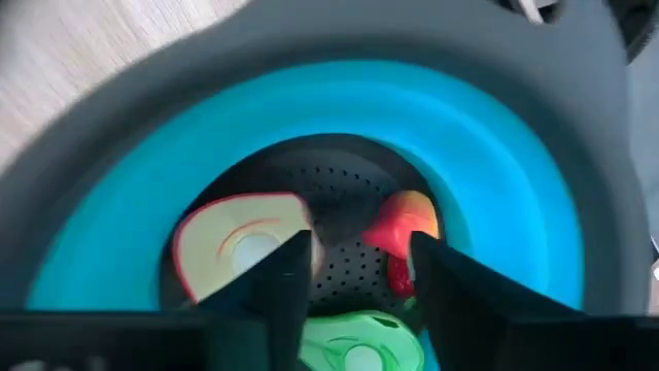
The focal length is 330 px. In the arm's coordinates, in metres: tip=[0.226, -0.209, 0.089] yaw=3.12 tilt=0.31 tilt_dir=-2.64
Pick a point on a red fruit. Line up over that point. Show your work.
Red fruit: pixel (402, 284)
Where the gripper would land: (322, 204)
Offset right in the image ≈ 0.041 m
Offset up in the image ≈ -0.044 m
Image right, in the arm's axes = (cos(yaw), sin(yaw)) = (cos(3.12), sin(3.12)) = (-1.000, 0.022)
Image up, in the arm's axes = (-sin(yaw), cos(yaw)) = (-0.022, -1.000)
Move = offset right × image right + offset up × image up = 0.041 × (-1.000, 0.022) + (-0.044) × (-0.022, -1.000) = (-0.040, 0.045) m
Target = tip + move = (0.226, -0.209) + (-0.040, 0.045) = (0.186, -0.164) m
Distance to move = √((-0.040)² + 0.045²) = 0.060 m
Already lined up (within 0.02 m)? 0.060 ≥ 0.02, so no
